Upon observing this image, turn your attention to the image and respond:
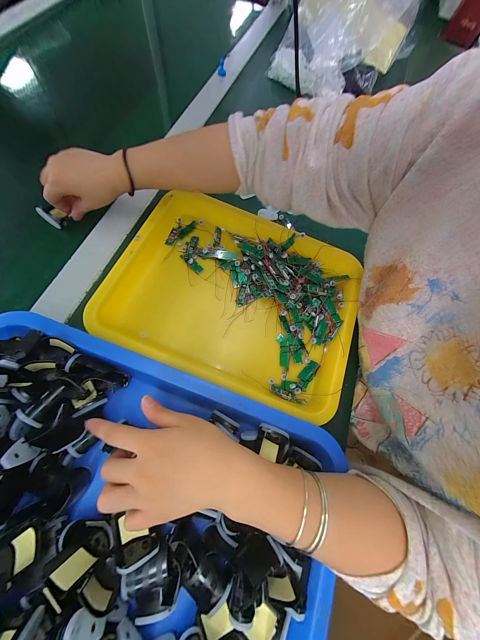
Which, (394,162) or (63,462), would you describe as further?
(63,462)

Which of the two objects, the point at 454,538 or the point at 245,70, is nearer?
the point at 454,538

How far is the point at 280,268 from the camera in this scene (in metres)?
0.318

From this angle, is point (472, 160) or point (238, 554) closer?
point (472, 160)

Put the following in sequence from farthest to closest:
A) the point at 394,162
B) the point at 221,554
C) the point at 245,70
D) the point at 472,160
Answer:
the point at 245,70 → the point at 221,554 → the point at 394,162 → the point at 472,160

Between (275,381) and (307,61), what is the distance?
27.84 inches

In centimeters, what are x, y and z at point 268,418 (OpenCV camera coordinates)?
(3.2, 11.1, 24.2)

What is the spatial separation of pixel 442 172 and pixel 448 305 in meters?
0.105

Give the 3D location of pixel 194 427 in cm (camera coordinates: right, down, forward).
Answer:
(-4.3, 10.0, 20.0)

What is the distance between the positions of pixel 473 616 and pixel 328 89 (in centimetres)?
79.8

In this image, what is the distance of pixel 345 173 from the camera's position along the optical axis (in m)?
0.202

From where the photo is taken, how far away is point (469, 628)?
13.8cm

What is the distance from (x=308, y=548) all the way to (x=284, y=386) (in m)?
0.149

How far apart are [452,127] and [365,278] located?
14.6cm

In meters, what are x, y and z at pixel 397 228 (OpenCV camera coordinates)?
(0.153, -0.089, 0.210)

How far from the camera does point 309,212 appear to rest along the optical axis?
0.800 feet

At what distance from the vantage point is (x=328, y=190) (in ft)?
0.714

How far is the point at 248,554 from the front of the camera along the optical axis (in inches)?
8.17

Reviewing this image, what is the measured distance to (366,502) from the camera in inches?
7.95

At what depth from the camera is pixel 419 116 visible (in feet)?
0.515

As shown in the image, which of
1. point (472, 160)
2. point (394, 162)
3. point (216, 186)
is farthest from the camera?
point (216, 186)

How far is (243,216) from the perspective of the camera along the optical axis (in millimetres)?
344

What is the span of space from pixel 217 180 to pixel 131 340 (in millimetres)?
229
